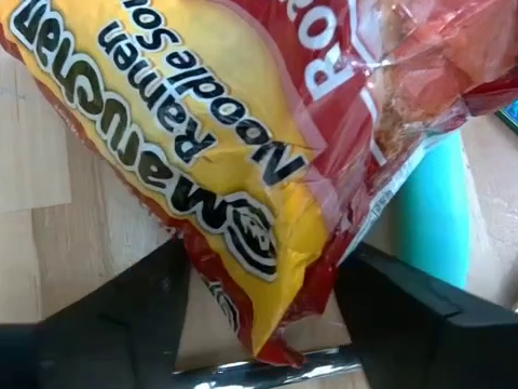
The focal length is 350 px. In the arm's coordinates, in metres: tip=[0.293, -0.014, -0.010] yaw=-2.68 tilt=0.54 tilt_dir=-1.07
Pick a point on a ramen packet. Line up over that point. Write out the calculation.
Ramen packet: pixel (246, 141)
Where the gripper would land: (266, 255)
Gap right in the picture: about -0.007 m
Gap up in the picture: about 0.020 m
Picture right, in the arm's axes = (cos(yaw), sin(yaw)) = (cos(-2.68), sin(-2.68)) = (-0.895, -0.445)
Picture up, in the arm's axes = (-sin(yaw), cos(yaw)) = (0.445, -0.895)
Move = gap right * picture right + gap up * picture up = -0.007 * (-0.895, -0.445) + 0.020 * (0.445, -0.895) = (0.015, -0.015) m
Target = tip + move = (0.293, -0.014) + (0.015, -0.015) = (0.308, -0.029) m
Distance to move = sqrt(0.015^2 + (-0.015)^2) = 0.021 m
Lined up before moving (within 0.02 m)? 0.021 >= 0.02, so no
